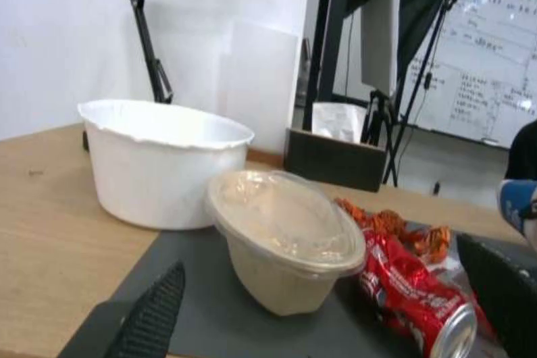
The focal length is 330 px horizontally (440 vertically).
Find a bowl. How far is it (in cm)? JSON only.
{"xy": [286, 238], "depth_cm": 27.7}
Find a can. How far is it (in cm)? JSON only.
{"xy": [416, 299], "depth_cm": 29.7}
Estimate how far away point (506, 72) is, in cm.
251.0
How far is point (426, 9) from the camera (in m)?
1.33
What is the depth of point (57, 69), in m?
0.79
